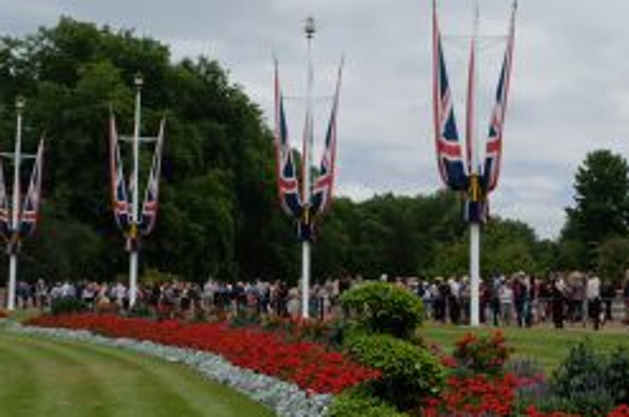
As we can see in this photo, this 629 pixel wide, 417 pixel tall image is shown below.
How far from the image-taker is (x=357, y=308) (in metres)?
9.04

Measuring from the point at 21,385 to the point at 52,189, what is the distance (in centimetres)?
5004

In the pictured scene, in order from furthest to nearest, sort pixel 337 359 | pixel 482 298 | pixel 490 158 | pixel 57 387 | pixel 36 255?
1. pixel 36 255
2. pixel 482 298
3. pixel 490 158
4. pixel 57 387
5. pixel 337 359

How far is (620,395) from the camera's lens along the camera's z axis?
11.2m

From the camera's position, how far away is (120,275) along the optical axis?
226 ft

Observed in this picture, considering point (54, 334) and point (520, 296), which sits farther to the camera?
point (54, 334)

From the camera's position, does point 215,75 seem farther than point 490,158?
Yes

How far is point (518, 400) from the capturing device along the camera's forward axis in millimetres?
11740

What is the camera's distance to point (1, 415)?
1638 centimetres

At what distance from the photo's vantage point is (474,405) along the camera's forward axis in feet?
37.7

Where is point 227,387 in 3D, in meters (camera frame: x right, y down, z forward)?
(-1.47, 3.13, 19.77)

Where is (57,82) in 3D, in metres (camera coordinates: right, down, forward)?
(-15.53, -7.73, 71.65)

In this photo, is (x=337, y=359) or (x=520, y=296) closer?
(x=337, y=359)

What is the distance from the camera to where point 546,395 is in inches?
463

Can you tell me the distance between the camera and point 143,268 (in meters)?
66.5

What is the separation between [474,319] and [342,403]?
19.9 m

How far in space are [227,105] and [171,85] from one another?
17.5 ft

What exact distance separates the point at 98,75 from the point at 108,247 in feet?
34.5

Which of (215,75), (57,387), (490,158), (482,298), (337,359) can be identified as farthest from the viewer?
(215,75)

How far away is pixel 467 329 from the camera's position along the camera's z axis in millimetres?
27401

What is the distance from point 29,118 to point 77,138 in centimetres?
408

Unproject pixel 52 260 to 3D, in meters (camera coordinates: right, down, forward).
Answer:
(-13.58, 2.77, 61.34)

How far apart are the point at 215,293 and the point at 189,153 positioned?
1856 centimetres
